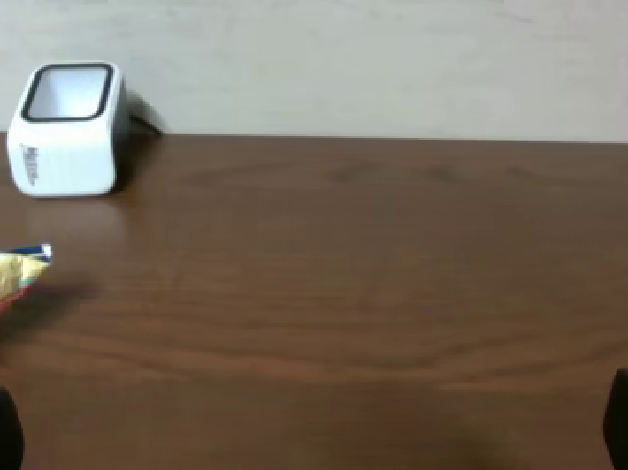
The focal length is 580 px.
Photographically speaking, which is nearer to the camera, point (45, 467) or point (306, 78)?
point (45, 467)

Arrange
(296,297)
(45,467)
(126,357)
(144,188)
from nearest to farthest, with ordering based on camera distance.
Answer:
(45,467)
(126,357)
(296,297)
(144,188)

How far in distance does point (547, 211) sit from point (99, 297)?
0.352 metres

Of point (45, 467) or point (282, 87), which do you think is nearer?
point (45, 467)

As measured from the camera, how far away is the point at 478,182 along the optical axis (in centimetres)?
51.4

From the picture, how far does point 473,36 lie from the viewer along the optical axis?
544mm

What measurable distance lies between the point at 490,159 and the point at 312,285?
0.264m

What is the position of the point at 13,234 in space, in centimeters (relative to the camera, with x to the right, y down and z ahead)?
(-23.6, -0.1, 44.3)

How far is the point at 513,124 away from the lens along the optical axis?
0.590m

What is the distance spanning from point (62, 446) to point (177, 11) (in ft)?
1.362

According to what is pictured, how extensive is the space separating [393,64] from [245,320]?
12.78 inches

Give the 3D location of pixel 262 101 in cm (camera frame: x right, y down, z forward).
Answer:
(-5.3, -13.8, 59.0)

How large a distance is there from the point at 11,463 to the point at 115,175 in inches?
16.55

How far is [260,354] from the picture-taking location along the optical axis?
33.3 cm

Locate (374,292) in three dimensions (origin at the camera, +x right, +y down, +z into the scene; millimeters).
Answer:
(40, 38, 382)

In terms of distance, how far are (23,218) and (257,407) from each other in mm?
284

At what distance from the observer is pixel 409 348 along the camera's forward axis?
0.338 m

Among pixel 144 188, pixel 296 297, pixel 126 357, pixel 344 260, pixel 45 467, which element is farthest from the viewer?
pixel 144 188

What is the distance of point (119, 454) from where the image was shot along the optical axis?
275 mm

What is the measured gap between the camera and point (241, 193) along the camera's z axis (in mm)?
498

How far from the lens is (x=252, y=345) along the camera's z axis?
339mm

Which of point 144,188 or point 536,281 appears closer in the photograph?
point 536,281

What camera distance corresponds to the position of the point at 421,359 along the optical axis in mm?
329
